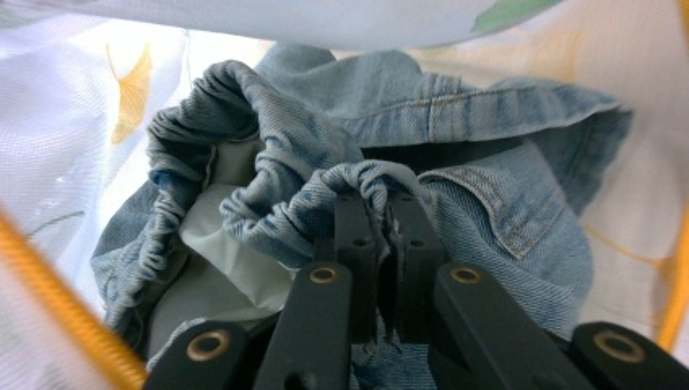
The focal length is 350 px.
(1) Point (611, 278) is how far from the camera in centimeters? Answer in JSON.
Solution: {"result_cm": 15.9}
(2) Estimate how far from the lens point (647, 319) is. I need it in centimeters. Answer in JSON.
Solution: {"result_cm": 14.8}
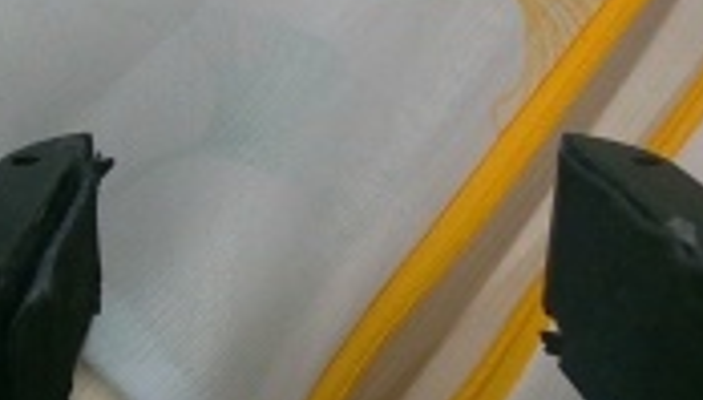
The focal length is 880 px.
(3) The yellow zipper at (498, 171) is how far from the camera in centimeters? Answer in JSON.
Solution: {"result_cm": 15.7}
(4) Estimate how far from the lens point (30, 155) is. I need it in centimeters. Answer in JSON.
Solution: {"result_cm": 9.3}
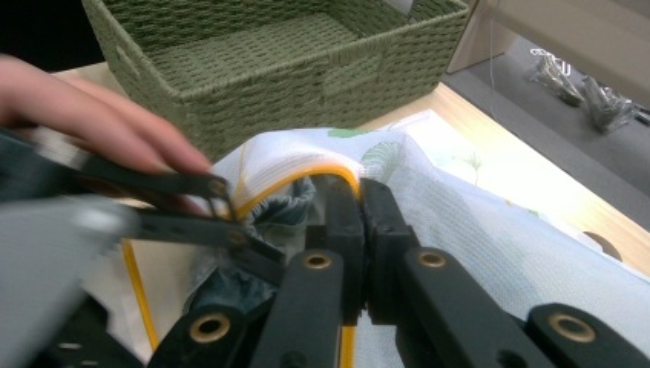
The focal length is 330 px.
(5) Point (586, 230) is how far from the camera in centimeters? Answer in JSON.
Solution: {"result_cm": 37.5}
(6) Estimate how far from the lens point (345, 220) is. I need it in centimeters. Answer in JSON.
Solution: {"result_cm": 8.7}
